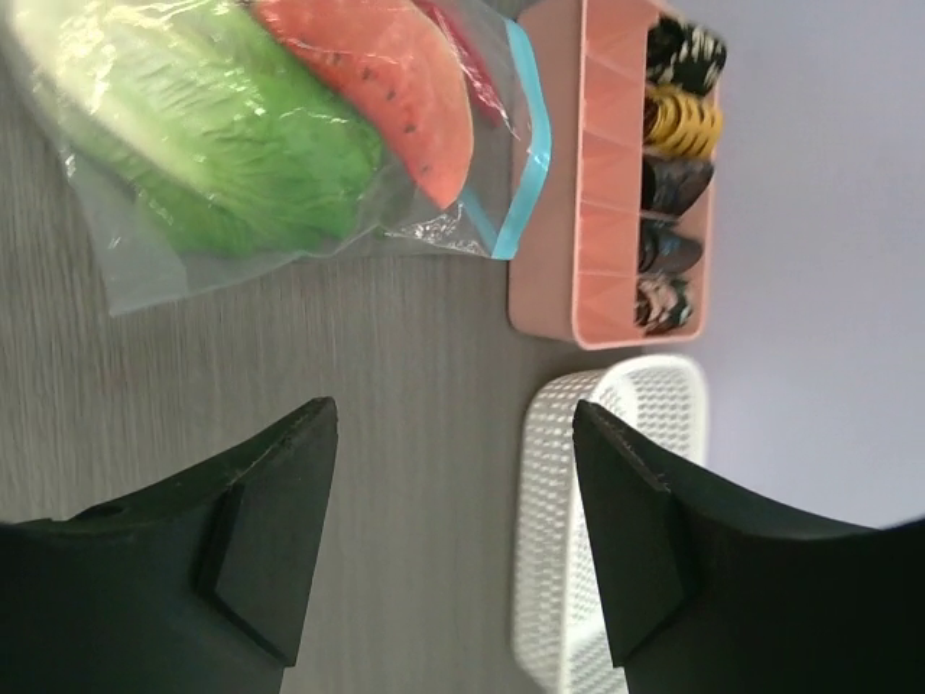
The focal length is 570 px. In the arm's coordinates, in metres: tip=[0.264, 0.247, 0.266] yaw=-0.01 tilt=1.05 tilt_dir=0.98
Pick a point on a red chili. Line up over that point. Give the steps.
Red chili: pixel (483, 90)
Where the gripper would land: (168, 355)
Offset right in the picture ≈ 0.136 m
Offset up in the picture ≈ 0.152 m
Picture right, in the arm's axes = (cos(yaw), sin(yaw)) = (cos(-0.01), sin(-0.01)) = (1.000, -0.010)
Picture up, in the arm's axes = (-sin(yaw), cos(yaw)) = (0.010, 1.000)
Move = offset right × picture right + offset up × picture up = 0.136 × (1.000, -0.010) + 0.152 × (0.010, 1.000) = (0.138, 0.151) m
New position = tip + move = (0.264, 0.247) + (0.138, 0.151) = (0.402, 0.398) m
Distance to move = √(0.138² + 0.151²) = 0.205 m
Already lined up (within 0.02 m)? 0.205 ≥ 0.02, so no
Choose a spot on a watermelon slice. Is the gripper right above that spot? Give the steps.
Watermelon slice: pixel (377, 51)
Where the gripper would land: (168, 355)
Offset right in the picture ≈ 0.075 m
Offset up in the picture ≈ 0.161 m
Picture right, in the arm's axes = (cos(yaw), sin(yaw)) = (cos(-0.01), sin(-0.01)) = (1.000, -0.010)
Picture up, in the arm's axes = (-sin(yaw), cos(yaw)) = (0.010, 1.000)
Move = offset right × picture right + offset up × picture up = 0.075 × (1.000, -0.010) + 0.161 × (0.010, 1.000) = (0.077, 0.160) m
New position = tip + move = (0.264, 0.247) + (0.077, 0.160) = (0.341, 0.407) m
Distance to move = √(0.077² + 0.160²) = 0.178 m
Lined up (within 0.02 m)? 0.178 ≥ 0.02, so no
